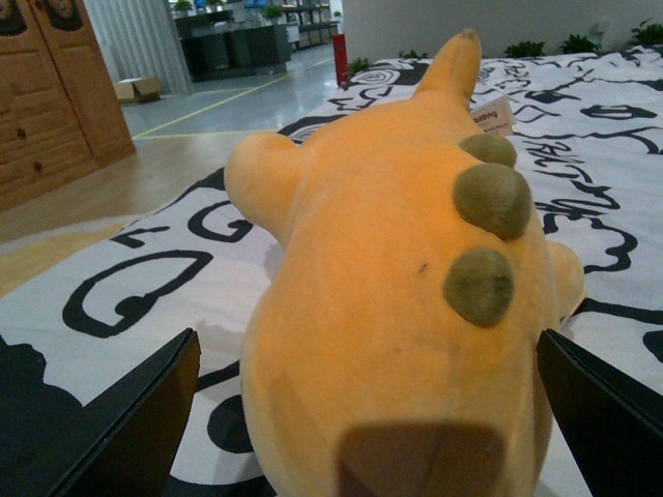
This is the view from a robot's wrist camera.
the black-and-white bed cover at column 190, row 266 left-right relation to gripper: left
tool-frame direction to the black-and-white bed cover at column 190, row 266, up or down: down
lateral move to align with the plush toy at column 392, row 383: 0.6 centimeters to the right
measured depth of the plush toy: 9.6 centimeters
